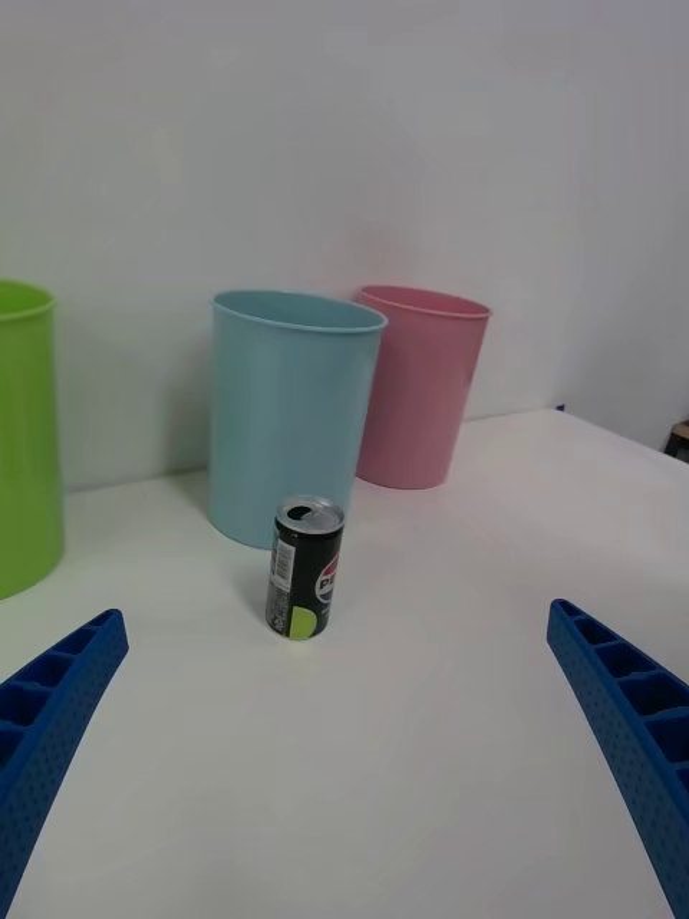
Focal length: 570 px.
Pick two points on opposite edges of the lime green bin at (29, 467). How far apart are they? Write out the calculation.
Actual size ≈ 24.1 cm
Edges: (31, 287), (31, 585)
Apparent size = 585 - 287 = 298 px
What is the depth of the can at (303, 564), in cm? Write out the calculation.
Actual size ≈ 11.1 cm
Edges: (293, 637), (313, 497)
Apparent size = √((313 - 293)² + (637 - 497)²) = 141 px
Depth = focal length · actual size / apparent size = 570 · 11.1 / 141 = 44.9 cm
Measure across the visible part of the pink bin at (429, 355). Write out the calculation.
Actual size ≈ 26.5 cm
Edges: (374, 481), (427, 290)
Apparent size = √((427 - 374)² + (481 - 290)²) = 198 px
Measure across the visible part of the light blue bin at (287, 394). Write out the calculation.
Actual size ≈ 14.3 cm
Edges: (212, 418), (364, 421)
Apparent size = √((364 - 212)² + (421 - 418)²) = 152 px
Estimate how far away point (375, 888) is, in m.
0.284
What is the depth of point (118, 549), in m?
0.525
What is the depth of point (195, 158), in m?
0.534
